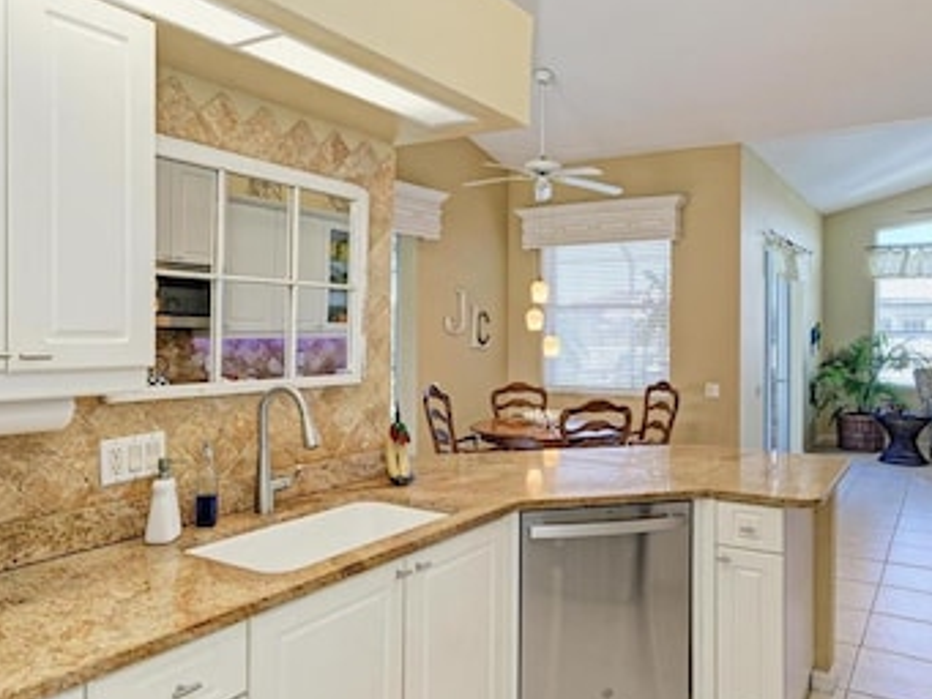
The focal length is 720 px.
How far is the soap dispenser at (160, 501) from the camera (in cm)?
191.0
